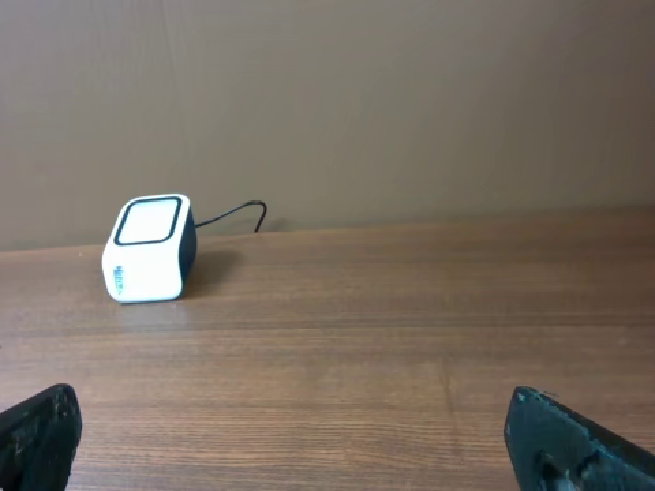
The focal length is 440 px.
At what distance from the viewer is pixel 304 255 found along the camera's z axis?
1.848 feet

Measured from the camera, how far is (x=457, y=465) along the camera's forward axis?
28.7 centimetres

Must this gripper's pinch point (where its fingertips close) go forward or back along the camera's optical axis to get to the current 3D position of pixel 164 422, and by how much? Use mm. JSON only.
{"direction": "forward", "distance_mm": 239}

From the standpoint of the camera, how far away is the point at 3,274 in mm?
588

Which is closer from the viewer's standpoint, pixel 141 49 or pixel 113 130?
pixel 141 49

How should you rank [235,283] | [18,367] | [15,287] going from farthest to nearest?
1. [15,287]
2. [235,283]
3. [18,367]

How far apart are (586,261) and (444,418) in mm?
285

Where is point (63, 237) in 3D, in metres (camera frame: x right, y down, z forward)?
(-0.420, -0.012, 0.670)

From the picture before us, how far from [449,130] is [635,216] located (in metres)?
0.26

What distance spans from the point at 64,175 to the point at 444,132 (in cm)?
54.4

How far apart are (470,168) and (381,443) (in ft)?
1.38

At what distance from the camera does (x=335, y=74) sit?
561 mm

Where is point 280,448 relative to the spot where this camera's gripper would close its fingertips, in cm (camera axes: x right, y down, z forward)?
(-2.6, 10.7, 21.2)

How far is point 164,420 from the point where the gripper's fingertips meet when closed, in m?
0.28

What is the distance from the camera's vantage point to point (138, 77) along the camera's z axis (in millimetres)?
563

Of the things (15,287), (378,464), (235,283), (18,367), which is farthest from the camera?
(15,287)

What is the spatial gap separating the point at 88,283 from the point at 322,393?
14.50 inches

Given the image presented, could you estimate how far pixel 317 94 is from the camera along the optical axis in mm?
572

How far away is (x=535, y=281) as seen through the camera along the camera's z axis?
18.56 inches

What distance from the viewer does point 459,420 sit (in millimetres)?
319

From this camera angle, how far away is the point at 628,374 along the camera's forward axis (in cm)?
34.8

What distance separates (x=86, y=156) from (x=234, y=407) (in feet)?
1.52

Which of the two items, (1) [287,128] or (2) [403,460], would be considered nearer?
(2) [403,460]

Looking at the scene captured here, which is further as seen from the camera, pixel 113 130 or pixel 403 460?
pixel 113 130

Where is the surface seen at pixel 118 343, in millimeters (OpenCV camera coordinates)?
(-210, 98, 427)

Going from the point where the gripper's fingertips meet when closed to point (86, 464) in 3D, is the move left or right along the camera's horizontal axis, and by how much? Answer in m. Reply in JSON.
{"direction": "left", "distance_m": 0.164}

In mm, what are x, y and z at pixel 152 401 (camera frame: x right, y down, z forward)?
(-145, 129, 354)
